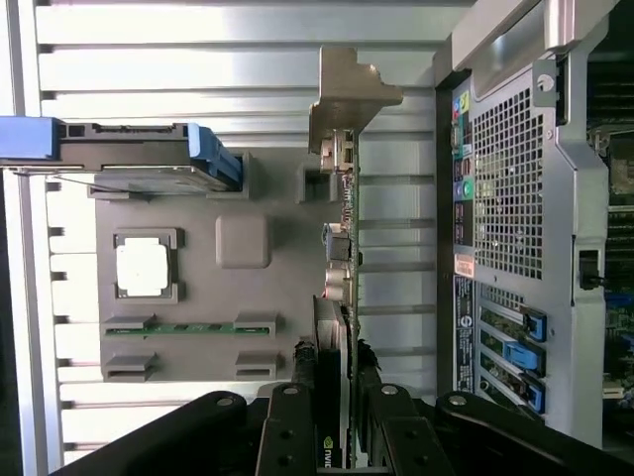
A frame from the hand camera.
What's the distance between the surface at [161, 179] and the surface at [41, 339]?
The Euclidean distance from the surface at [161, 179] to the surface at [41, 339] measures 23.1 centimeters.

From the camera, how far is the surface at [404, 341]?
The range from the camera to the surface at [404, 341] is 36.1 centimeters.

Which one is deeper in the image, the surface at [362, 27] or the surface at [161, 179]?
Of the pair the surface at [161, 179] and the surface at [362, 27], the one farther out is the surface at [362, 27].

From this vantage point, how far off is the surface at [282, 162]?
The surface at [282, 162] appears at a camera distance of 34.4 centimeters.

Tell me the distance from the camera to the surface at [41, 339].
In camera coordinates, the surface at [41, 339] has a depth of 35.2 centimeters.

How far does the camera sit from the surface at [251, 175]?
The camera sees the surface at [251, 175] at a depth of 31.6 centimeters.

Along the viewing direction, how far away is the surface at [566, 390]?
Judging by eye, the surface at [566, 390] is 19.9 centimeters from the camera.

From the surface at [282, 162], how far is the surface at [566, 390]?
A string stretched from the surface at [282, 162] to the surface at [566, 390] would measure 26.0 centimeters.

